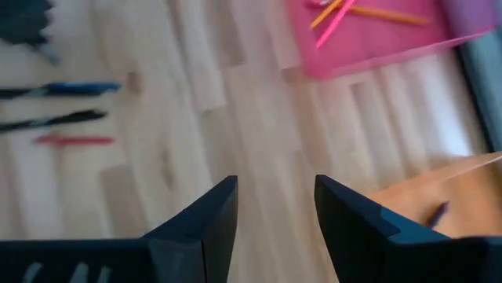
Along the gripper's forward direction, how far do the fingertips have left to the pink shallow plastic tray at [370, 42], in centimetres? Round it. Estimated 31 centimetres.
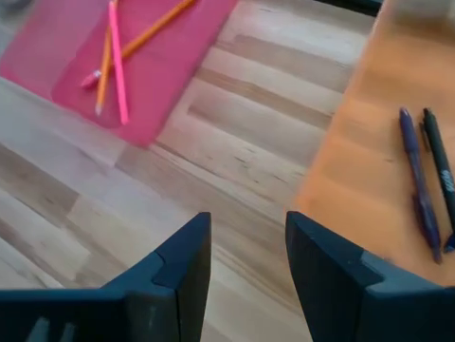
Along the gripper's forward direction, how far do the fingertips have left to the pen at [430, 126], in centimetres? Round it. Estimated 18 centimetres.
